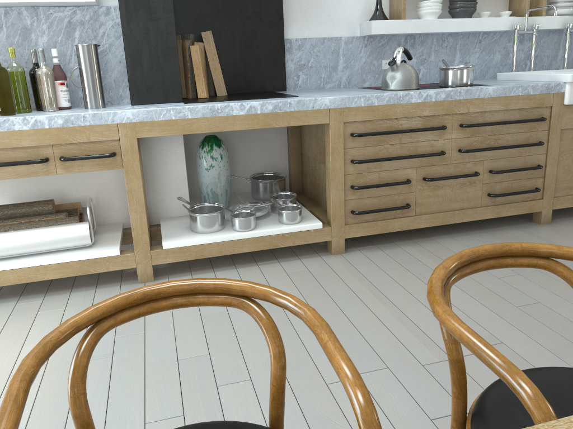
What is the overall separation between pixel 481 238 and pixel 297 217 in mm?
1242

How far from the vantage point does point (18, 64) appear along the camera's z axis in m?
2.58

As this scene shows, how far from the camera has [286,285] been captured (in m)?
2.68

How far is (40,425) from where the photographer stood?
66.7 inches

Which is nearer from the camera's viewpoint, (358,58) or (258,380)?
(258,380)

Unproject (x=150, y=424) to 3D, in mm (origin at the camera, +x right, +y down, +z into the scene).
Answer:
(-460, 762, 1676)

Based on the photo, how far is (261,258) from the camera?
3064 mm

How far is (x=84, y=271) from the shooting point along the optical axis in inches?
106

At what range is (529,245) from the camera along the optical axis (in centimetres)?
116

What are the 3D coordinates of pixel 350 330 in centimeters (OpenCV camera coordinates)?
(28, 58, 221)

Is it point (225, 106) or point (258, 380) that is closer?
point (258, 380)

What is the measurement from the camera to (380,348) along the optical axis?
2.06 meters

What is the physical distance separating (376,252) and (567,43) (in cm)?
245

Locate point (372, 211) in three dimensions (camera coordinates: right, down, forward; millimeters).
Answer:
(523, 75, 3020)

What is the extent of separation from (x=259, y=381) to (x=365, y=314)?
2.22 feet

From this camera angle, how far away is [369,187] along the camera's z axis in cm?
297

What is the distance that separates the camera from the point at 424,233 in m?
3.37

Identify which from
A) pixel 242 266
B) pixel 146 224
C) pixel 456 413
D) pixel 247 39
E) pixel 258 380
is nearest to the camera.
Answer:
pixel 456 413

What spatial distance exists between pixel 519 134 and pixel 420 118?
74 centimetres

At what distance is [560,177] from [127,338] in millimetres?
2958

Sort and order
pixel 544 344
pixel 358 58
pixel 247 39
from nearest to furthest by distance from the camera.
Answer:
pixel 544 344, pixel 247 39, pixel 358 58

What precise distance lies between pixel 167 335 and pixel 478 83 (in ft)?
8.83

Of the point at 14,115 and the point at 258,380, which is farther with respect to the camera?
the point at 14,115
